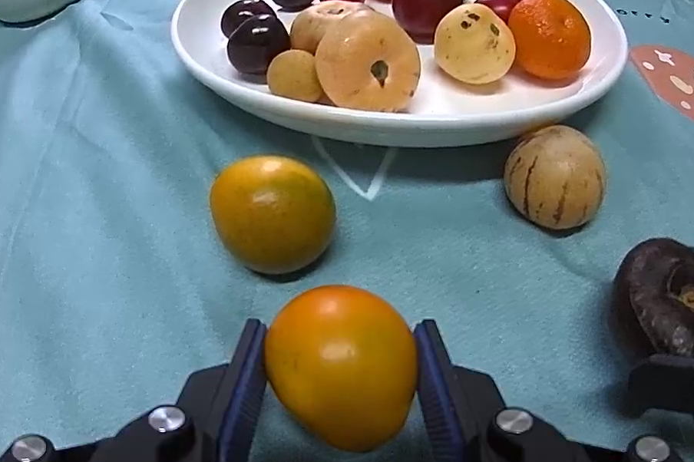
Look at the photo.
**Question:** Suppose the picture is drawn on a screen starting at its top row. Which shows up first, the yellow-green citrus or the orange fruit seen at (x=341, y=367)?
**Answer:** the yellow-green citrus

**Question:** If someone said the orange fruit seen at (x=341, y=367) is farther from the camera than the pale striped melon-like fruit seen at (x=554, y=177), would they be wrong or right?
**Answer:** wrong

**Question:** Were the two exactly the same model, which would appear bigger in this gripper's view, the orange fruit seen at (x=341, y=367) or the pale striped melon-like fruit seen at (x=554, y=177)?
**Answer:** the orange fruit

**Question:** Shove the pale striped melon-like fruit seen at (x=554, y=177) toward the yellow-green citrus: does it go right or left in this picture?
**Answer:** left

**Question:** If a robot misplaced the pale striped melon-like fruit seen at (x=554, y=177) onto the yellow-green citrus's location, which direction in the image fixes it, left or right?
**Answer:** right

**Question:** If fog creeps into the image from the top edge, which of the yellow-green citrus or the orange fruit seen at (x=341, y=367) is swallowed first?
**Answer:** the yellow-green citrus

